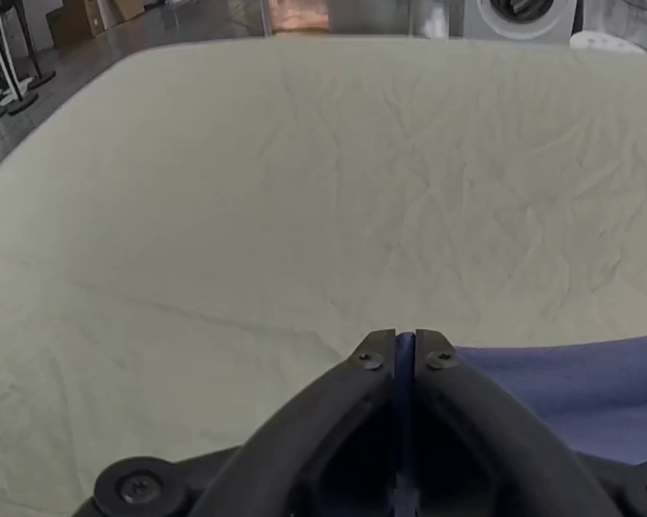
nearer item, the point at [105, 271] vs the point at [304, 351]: The point at [304, 351]
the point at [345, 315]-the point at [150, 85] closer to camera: The point at [345, 315]
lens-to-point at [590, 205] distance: 29 centimetres
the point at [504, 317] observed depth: 25 centimetres
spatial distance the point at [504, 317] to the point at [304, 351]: 14 centimetres
